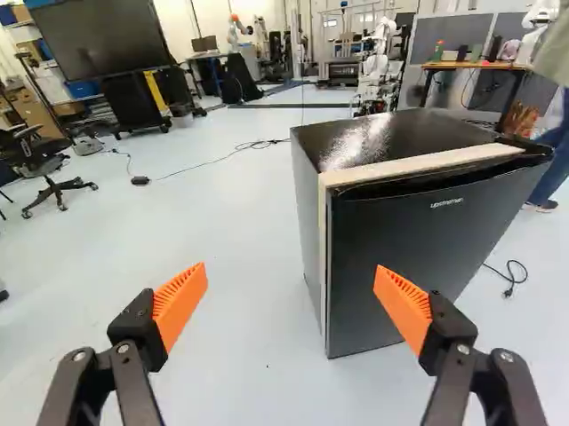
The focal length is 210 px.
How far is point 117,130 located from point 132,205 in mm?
2991

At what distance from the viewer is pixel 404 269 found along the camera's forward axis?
54.3 cm

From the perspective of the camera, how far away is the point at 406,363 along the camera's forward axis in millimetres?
824

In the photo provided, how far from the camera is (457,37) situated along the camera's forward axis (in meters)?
2.39

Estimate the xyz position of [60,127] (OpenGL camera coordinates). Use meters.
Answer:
(-4.202, 1.712, -3.684)

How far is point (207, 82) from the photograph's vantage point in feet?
19.44

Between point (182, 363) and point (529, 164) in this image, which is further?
point (182, 363)

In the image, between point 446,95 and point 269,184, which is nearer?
point 269,184

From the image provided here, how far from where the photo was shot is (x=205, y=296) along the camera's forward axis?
1.15 meters

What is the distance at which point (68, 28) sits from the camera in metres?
2.72

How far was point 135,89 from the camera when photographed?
11.476 ft

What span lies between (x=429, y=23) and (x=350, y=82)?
8.939 feet

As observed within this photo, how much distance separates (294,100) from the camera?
15.940 feet

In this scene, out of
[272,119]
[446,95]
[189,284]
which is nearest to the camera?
[189,284]

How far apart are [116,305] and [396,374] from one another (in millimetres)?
1409

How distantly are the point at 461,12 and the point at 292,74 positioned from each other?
565.1 centimetres

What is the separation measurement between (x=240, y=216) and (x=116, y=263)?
2.881ft

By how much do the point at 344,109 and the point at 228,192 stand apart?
329.6 centimetres

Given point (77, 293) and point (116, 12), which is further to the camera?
point (116, 12)

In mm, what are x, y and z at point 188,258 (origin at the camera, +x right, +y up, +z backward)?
(-689, -243, -1393)

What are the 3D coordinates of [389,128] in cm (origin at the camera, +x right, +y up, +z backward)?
(27.5, 26.6, -59.8)

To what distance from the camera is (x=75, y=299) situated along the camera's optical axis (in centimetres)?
120.6

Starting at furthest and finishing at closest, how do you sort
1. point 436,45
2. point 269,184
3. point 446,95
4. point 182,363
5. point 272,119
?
point 272,119, point 446,95, point 436,45, point 269,184, point 182,363
